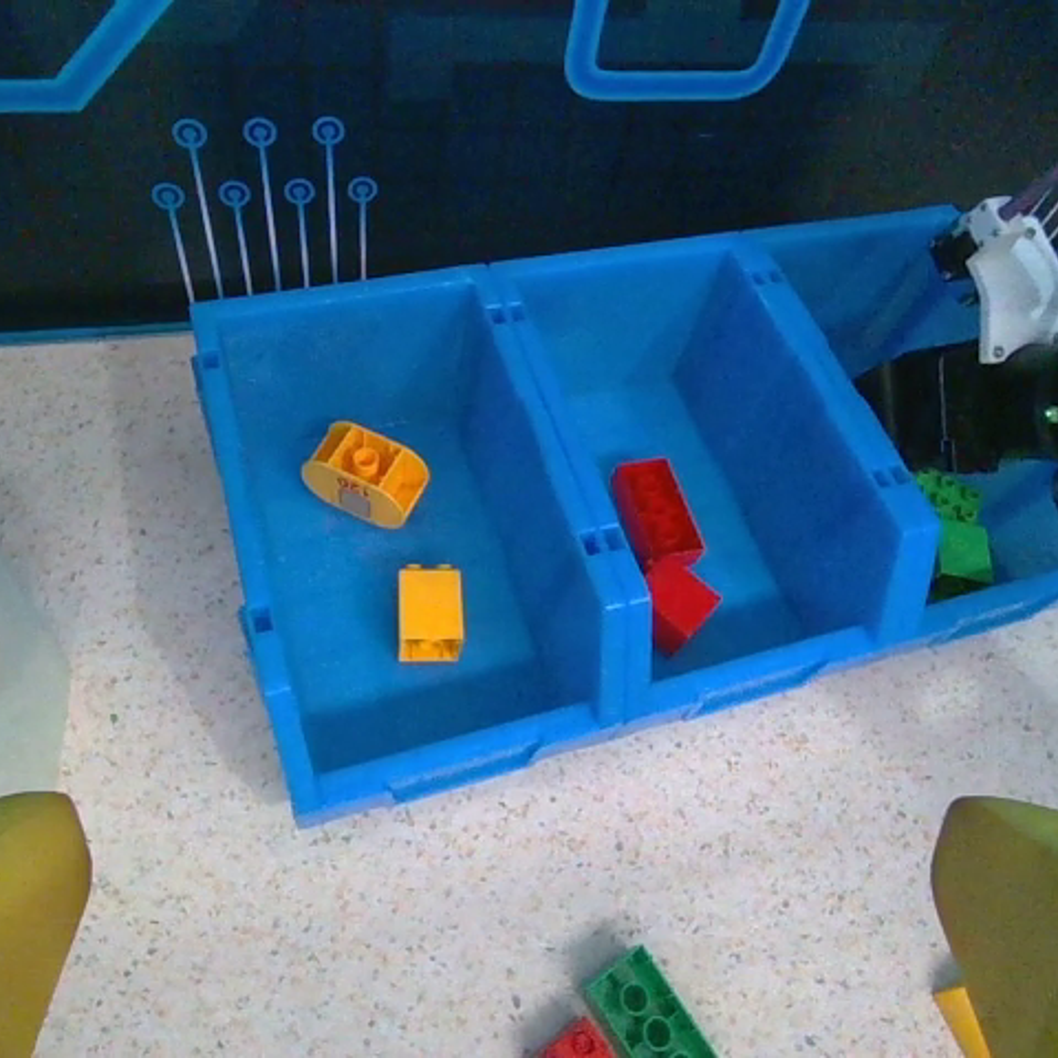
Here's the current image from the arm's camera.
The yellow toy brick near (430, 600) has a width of 1.2in.
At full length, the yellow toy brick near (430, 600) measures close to 1.9in.
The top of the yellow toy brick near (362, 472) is 1.8in above the work surface.
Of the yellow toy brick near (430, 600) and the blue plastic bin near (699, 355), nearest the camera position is the yellow toy brick.
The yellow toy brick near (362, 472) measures 2.4in across.
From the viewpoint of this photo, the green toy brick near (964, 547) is 19.5in away.
